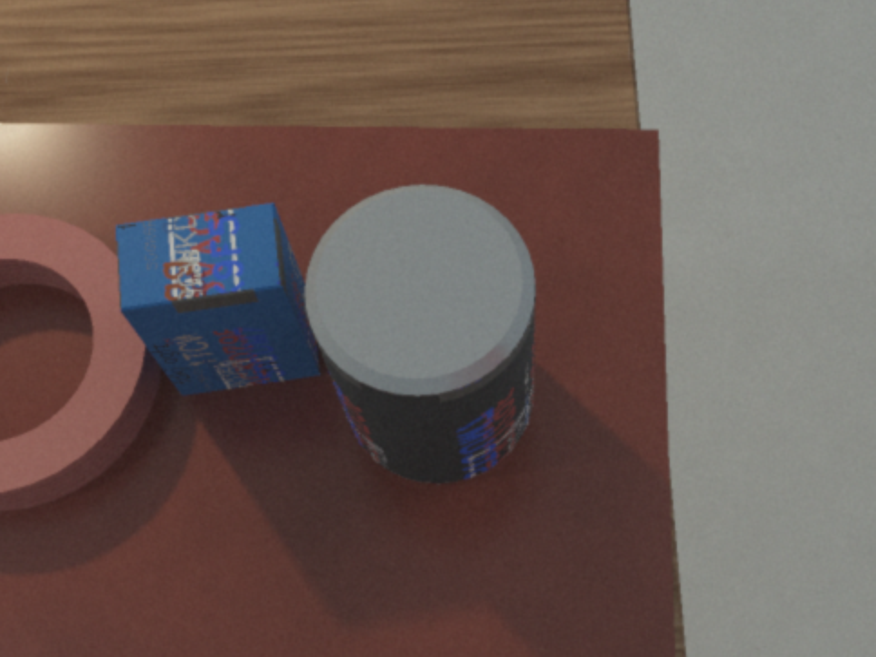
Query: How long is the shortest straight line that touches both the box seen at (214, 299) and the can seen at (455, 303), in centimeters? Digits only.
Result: 1.2
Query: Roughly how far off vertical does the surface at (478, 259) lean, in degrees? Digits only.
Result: 90
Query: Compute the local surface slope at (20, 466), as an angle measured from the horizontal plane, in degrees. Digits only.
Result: 0
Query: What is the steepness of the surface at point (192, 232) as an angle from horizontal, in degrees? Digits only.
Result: 0
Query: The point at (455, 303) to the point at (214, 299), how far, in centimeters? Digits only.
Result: 8.8
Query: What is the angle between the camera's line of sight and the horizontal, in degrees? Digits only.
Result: 67
